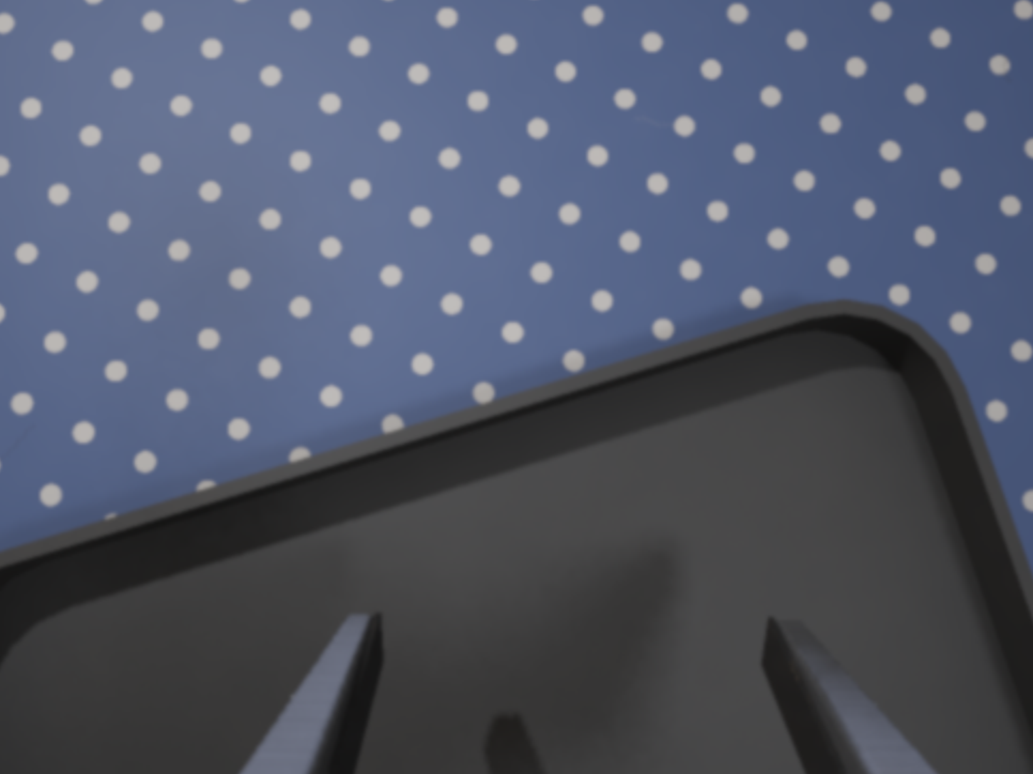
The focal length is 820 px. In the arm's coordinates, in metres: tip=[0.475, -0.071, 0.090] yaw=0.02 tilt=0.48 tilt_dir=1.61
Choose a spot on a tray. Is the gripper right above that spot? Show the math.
Tray: pixel (525, 663)
Going straight down, the gripper lands at: (564, 608)
Error right in the picture ≈ -0.009 m
Error up in the picture ≈ -0.014 m
Picture right, in the arm's axes = (cos(yaw), sin(yaw)) = (cos(0.02), sin(0.02)) = (1.000, 0.020)
Picture up, in the arm's axes = (-sin(yaw), cos(yaw)) = (-0.020, 1.000)
Move = error right · picture right + error up · picture up = -0.009 · (1.000, 0.020) + (-0.014) · (-0.020, 1.000) = (-0.009, -0.014) m
Goal = tip + move = (0.475, -0.071) + (-0.009, -0.014) = (0.466, -0.085) m
Distance to move = √((-0.009)² + (-0.014)²) = 0.017 m
Lined up (within 0.02 m)? 0.017 < 0.02, so yes
